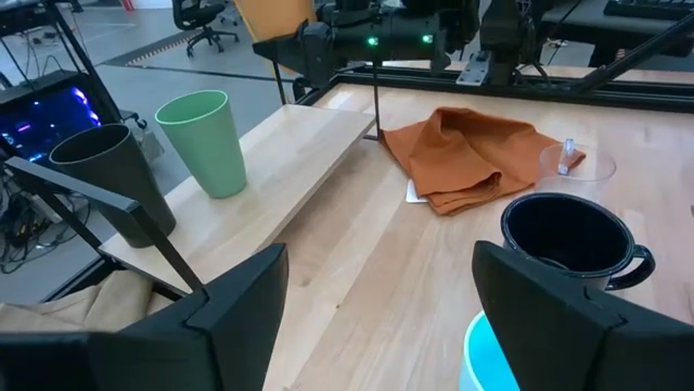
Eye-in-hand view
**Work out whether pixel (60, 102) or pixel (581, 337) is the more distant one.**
pixel (60, 102)

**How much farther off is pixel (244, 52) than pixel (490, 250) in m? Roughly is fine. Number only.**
4.00

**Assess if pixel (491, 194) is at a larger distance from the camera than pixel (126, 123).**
No.

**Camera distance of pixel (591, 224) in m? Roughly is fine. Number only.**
0.33

